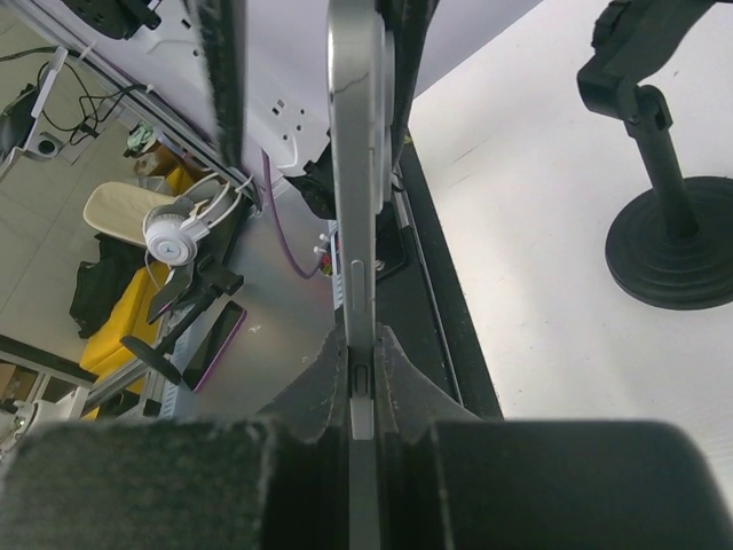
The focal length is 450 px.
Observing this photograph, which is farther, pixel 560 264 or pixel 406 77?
pixel 560 264

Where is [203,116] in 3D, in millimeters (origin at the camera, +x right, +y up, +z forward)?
(-285, 286, 770)

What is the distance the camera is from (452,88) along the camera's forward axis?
668mm

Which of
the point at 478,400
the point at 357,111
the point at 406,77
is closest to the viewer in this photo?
the point at 357,111

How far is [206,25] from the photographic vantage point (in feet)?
0.29

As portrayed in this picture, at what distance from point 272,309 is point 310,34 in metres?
0.44

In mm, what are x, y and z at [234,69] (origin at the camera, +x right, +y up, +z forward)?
(-28, 45, 94)

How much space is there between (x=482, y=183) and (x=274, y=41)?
44.2cm

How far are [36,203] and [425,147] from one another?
8.899 ft

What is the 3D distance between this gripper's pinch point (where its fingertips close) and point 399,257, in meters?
0.39

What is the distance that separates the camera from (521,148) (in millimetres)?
508

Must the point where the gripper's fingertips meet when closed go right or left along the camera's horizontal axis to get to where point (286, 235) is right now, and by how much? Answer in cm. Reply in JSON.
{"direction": "left", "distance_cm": 13.7}

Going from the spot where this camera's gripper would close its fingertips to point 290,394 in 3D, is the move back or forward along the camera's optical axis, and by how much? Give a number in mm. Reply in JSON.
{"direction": "back", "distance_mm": 59}

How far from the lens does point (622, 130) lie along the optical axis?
433 mm

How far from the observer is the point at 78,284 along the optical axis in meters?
2.44

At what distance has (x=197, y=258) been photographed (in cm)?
87.8

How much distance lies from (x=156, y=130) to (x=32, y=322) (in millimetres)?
2051

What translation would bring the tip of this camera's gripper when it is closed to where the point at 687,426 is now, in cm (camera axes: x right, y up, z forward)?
(20.5, -7.5, 13.2)

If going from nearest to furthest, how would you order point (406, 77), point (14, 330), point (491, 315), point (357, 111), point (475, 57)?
point (357, 111) < point (406, 77) < point (491, 315) < point (475, 57) < point (14, 330)

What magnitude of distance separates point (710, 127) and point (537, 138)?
0.16 meters

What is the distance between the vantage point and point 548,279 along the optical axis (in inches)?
15.72

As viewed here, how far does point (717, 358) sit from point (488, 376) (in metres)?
0.16

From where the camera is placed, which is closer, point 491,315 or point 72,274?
point 491,315

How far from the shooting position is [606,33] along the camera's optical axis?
206 mm

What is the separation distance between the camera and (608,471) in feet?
0.10

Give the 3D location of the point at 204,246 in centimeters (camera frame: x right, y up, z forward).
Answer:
(-32.4, 6.8, 88.4)
